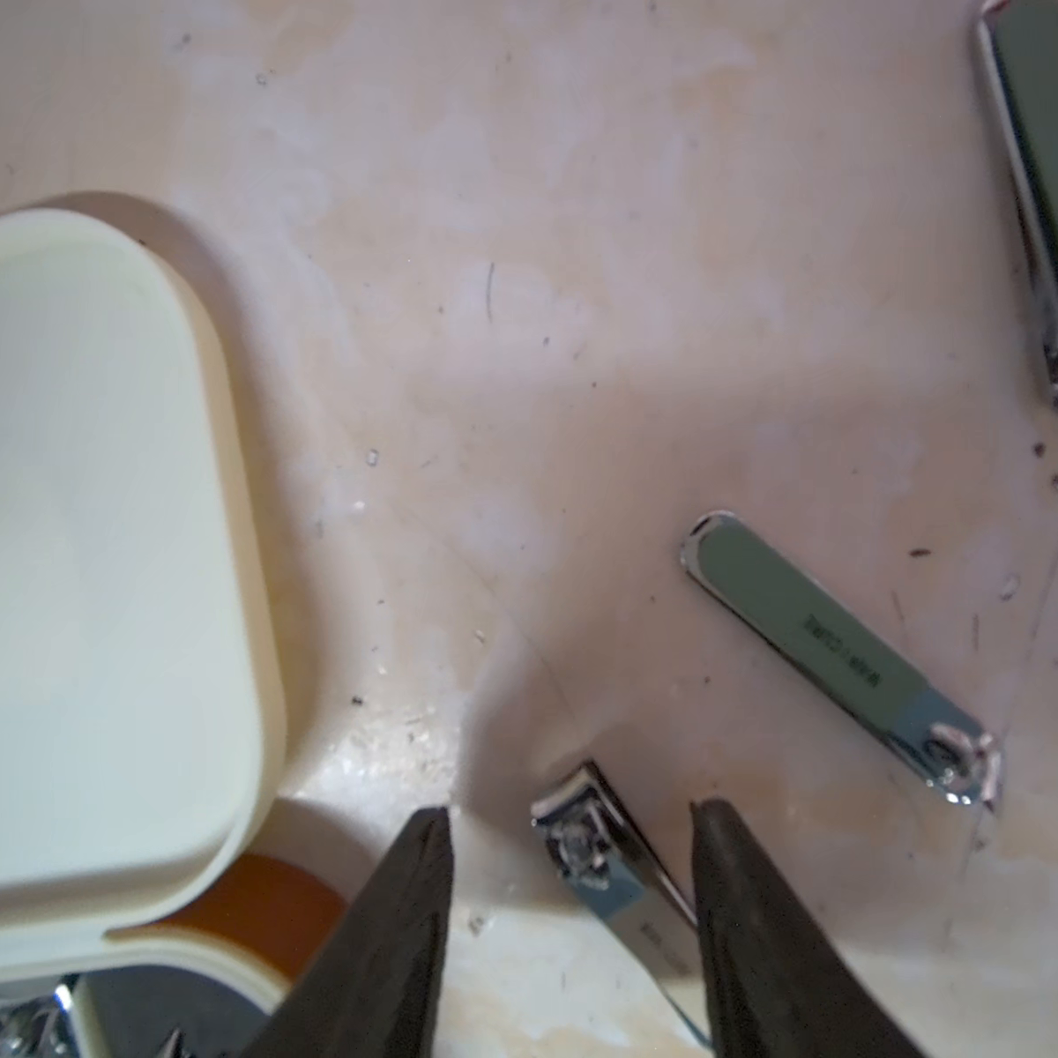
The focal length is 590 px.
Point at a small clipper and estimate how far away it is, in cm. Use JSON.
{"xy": [738, 567], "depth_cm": 9.6}
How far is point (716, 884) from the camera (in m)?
0.09
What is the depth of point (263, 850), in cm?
11.4
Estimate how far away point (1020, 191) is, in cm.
9.0
